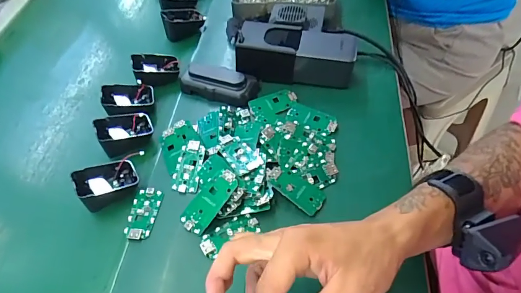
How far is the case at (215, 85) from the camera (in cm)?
50.0
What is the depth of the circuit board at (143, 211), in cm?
40.0
